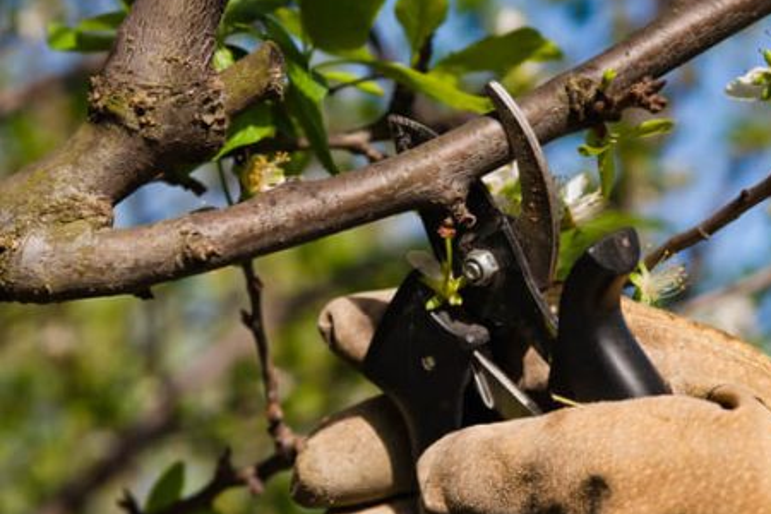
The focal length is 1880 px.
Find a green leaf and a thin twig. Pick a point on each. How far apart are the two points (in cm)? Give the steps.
Green leaf: at (501, 52), depth ≈ 62.2 cm
Thin twig: at (268, 365), depth ≈ 64.2 cm
Difference across the image ≈ 13.1 cm
Depth difference = 64.2 − 62.2 = 2.0 cm
Distance = √(difference across the image² + depth difference²) = √(13.1² + 2.0²) = 13.3 cm
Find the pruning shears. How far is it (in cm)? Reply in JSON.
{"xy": [482, 386], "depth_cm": 56.8}
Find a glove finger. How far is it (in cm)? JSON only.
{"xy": [675, 506], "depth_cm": 50.8}
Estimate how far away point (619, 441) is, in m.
0.516
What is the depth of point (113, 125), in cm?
53.4
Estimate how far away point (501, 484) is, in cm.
53.6
